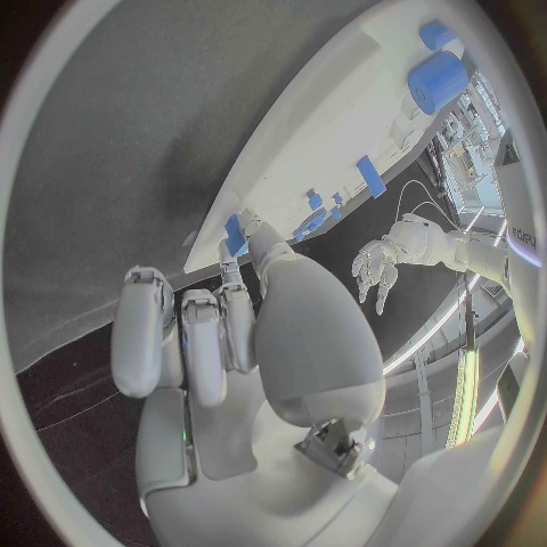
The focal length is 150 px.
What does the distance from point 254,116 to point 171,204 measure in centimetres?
6.6

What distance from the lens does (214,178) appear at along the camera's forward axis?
0.295 feet

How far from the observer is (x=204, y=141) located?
64 mm

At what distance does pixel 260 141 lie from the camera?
0.075 meters

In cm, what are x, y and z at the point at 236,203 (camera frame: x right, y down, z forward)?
(-2.5, -4.4, 11.3)

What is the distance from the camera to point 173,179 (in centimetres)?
7.1

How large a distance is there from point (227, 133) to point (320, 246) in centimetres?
102.8

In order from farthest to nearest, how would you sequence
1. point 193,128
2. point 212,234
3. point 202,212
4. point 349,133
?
1. point 212,234
2. point 202,212
3. point 349,133
4. point 193,128

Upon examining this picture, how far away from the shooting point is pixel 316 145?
0.257ft

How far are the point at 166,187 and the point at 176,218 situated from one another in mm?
28

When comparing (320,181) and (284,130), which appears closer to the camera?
(284,130)

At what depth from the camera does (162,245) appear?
0.361ft

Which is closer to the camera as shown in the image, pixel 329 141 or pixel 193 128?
pixel 193 128

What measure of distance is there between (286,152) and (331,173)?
0.254 feet

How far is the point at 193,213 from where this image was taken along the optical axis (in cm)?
10.5

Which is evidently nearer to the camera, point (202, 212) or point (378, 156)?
point (202, 212)

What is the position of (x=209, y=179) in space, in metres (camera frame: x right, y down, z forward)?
(-0.038, -0.048, 0.088)

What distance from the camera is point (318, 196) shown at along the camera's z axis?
13.3 cm

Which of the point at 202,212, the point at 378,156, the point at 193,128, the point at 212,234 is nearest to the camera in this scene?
the point at 193,128

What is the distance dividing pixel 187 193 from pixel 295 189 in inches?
3.24

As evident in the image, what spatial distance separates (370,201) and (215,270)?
2.662ft

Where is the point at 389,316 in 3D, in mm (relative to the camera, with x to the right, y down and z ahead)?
(981, 280, 1004)

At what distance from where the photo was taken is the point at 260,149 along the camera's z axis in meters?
0.076
